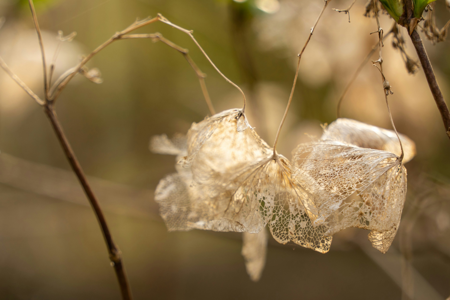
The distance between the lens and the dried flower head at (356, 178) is 6cm.
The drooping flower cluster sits 7cm from the camera.
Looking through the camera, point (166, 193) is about 9cm away.
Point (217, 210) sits 8cm from the camera.
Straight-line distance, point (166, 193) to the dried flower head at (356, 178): 5cm.
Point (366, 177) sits 6cm from the camera.
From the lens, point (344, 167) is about 6cm away.
